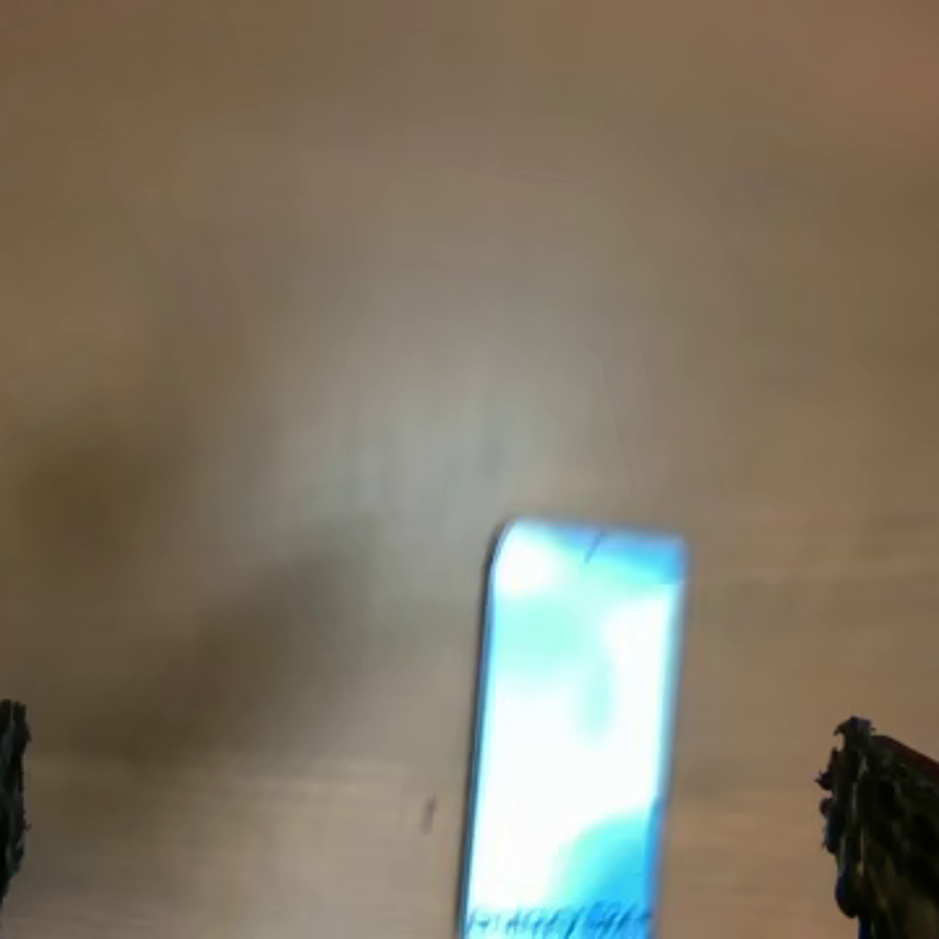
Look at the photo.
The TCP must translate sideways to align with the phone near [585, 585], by six centimetres to the right.
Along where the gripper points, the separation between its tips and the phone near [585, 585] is twenty centimetres.
